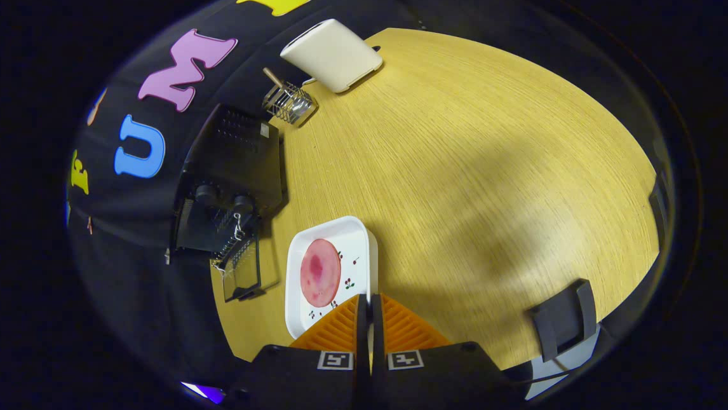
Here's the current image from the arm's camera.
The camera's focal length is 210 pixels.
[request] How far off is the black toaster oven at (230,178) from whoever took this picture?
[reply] 25.9 centimetres.
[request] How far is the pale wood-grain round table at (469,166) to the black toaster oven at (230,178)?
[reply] 30.6 centimetres.
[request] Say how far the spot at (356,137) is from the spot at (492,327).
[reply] 30.5 centimetres.
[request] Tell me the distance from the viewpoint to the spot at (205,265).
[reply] 87.7 centimetres.
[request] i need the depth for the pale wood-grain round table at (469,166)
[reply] 17.4 centimetres.
